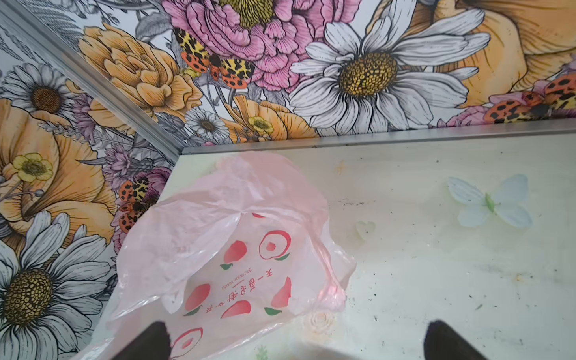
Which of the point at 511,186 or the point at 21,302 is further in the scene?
the point at 21,302

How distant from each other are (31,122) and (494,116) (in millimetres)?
916

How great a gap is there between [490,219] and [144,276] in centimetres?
48.2

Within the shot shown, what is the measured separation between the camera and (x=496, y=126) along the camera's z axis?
0.455 metres

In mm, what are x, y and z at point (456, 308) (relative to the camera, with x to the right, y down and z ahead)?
(229, 163, 348)

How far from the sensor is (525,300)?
320 millimetres

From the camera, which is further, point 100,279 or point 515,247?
point 100,279

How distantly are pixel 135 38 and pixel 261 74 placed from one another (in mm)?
262

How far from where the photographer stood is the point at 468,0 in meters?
0.326

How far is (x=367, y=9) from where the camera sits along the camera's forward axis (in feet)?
1.209

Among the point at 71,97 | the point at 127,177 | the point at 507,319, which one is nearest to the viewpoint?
the point at 507,319

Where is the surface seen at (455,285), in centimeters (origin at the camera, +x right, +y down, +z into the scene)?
(23.5, 13.8, 36.1)

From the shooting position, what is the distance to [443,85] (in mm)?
431

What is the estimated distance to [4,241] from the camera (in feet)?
1.801

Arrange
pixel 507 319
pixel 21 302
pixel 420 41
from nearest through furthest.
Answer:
pixel 507 319 < pixel 420 41 < pixel 21 302

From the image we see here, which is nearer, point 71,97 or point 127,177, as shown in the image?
point 71,97

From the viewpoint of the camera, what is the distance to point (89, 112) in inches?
26.76

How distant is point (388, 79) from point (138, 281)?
1.528 feet

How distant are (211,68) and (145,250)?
35.7 centimetres

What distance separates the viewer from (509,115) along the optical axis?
44.4 centimetres

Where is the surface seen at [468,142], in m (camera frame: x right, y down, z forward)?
(0.315, -0.060, 0.452)

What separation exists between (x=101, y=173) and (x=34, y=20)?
0.322m

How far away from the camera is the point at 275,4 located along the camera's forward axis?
0.402 m
